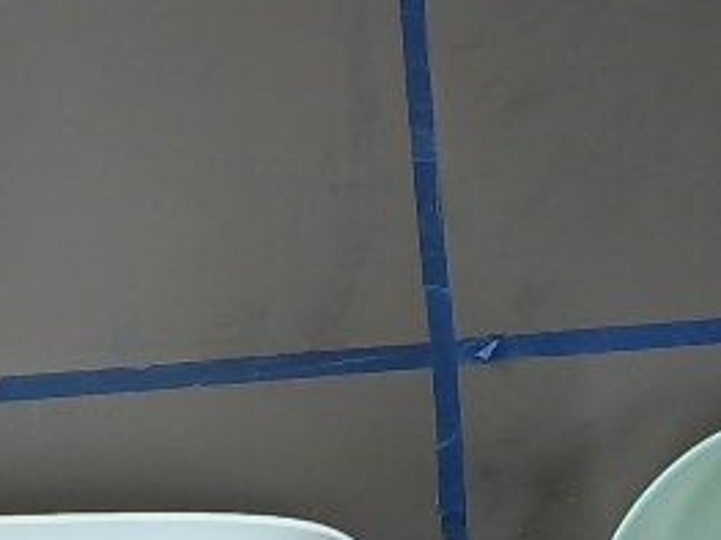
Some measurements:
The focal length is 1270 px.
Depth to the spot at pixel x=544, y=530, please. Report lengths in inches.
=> Approximately 20.0 in.
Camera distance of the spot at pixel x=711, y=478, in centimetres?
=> Somewhere near 49.7 cm.
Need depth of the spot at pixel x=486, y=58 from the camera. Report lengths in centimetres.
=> 49.7 cm or so.
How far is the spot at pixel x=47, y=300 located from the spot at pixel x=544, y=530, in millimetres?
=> 216 mm or so.
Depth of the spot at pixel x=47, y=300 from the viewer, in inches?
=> The camera is 19.8 in from the spot at pixel x=47, y=300.
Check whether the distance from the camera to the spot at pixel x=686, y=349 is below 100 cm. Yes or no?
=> Yes.
